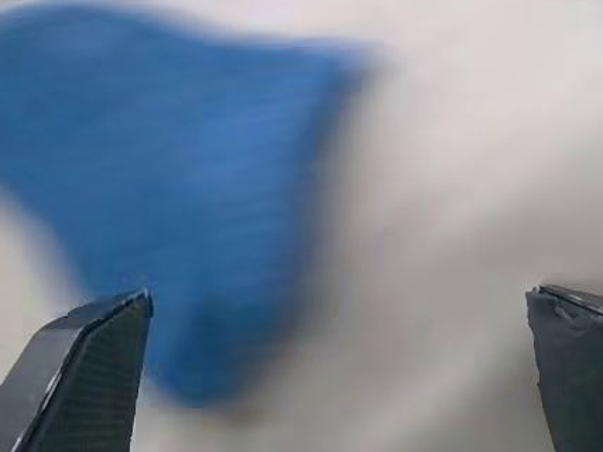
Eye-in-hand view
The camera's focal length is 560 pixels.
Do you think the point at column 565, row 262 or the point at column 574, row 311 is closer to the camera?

point at column 574, row 311

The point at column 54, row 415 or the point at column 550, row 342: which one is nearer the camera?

point at column 54, row 415

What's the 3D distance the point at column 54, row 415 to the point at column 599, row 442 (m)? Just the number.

0.070

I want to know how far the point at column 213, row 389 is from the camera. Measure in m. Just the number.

0.107

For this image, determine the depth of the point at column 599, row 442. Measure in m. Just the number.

0.075

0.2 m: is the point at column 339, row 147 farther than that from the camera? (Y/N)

N.

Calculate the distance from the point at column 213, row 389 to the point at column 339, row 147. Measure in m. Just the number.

0.061

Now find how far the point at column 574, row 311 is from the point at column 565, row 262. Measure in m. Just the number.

0.026

